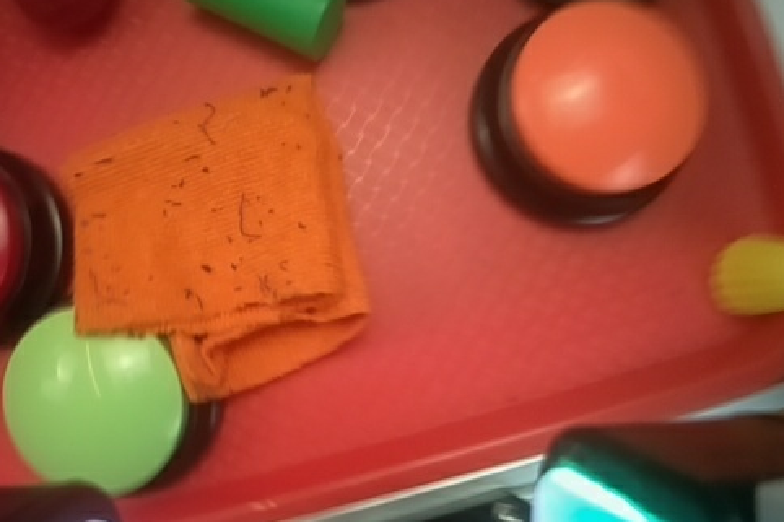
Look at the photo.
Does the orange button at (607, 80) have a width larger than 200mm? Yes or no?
No.
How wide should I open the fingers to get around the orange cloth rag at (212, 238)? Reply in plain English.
The orange cloth rag at (212, 238) is roughly 104mm across.
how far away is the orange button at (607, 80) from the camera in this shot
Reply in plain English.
From where the picture was taken, the orange button at (607, 80) is about 187mm away.
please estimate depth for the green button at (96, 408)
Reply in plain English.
Looking through the camera, the green button at (96, 408) is about 191mm away.
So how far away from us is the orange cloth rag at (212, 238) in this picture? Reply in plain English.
The estimated depth of the orange cloth rag at (212, 238) from the camera is 205mm.
